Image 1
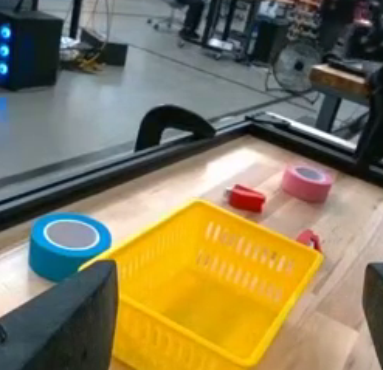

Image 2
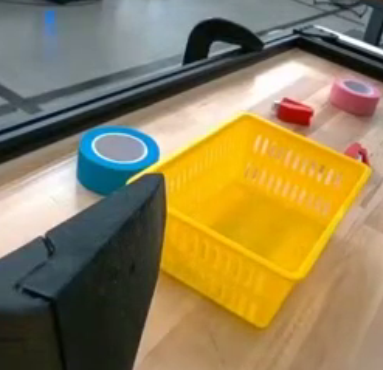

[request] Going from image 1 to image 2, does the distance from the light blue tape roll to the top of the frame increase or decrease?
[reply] decrease
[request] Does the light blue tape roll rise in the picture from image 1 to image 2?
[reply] yes
